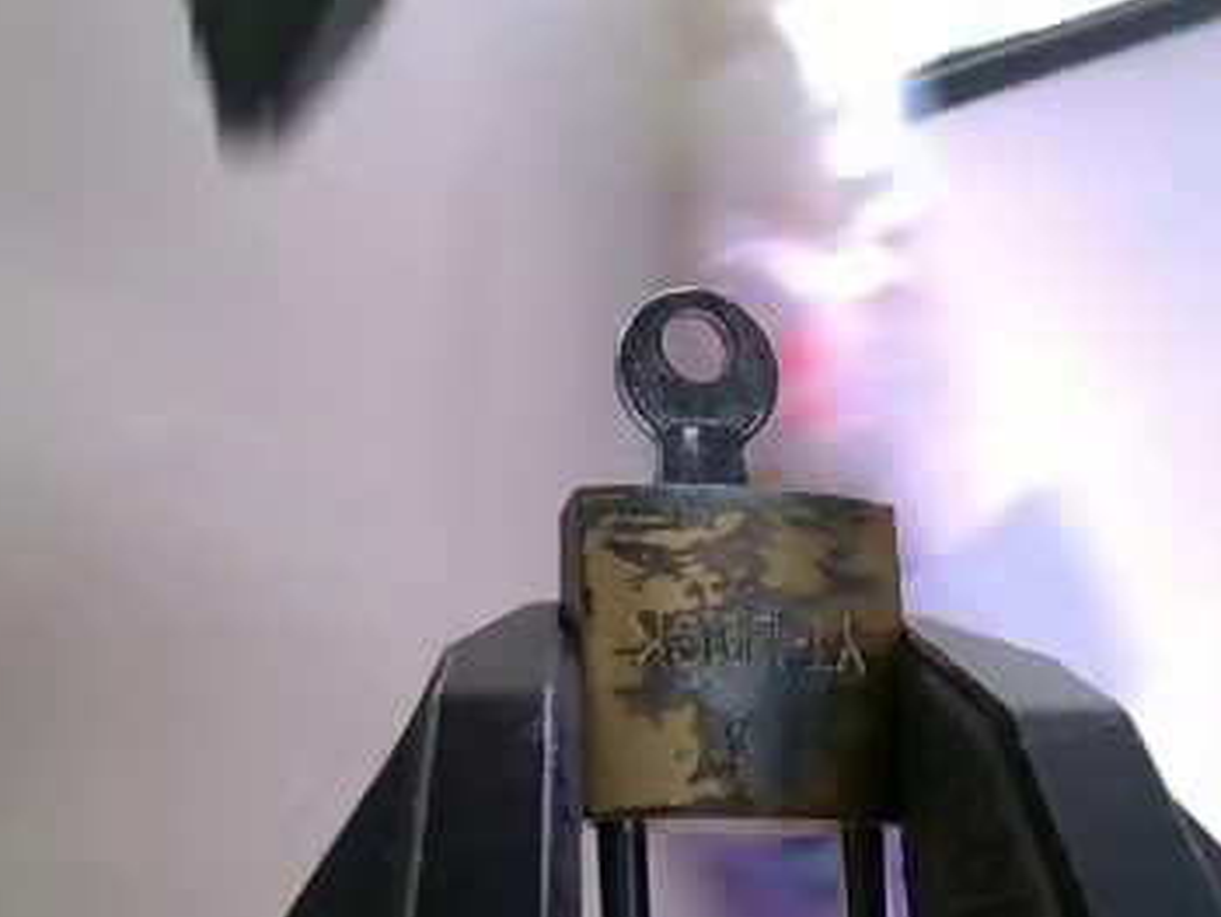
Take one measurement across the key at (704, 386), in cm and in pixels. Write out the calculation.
True span ≈ 1.4 cm
Endpoints: (614, 381), (774, 390)
Span in the image = √((774 - 614)² + (390 - 381)²) = 160 px
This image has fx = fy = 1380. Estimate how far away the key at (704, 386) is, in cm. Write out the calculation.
Distance from the camera = focal length × true span / span in the image = 1380 × 1.4 / 160 = 12.1 cm
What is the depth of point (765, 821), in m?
0.093
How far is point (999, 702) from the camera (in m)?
0.078
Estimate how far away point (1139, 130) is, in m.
0.868
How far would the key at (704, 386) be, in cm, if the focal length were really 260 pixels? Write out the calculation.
Distance from the camera = focal length × true span / span in the image = 260 × 1.4 / 160 = 2.3 cm
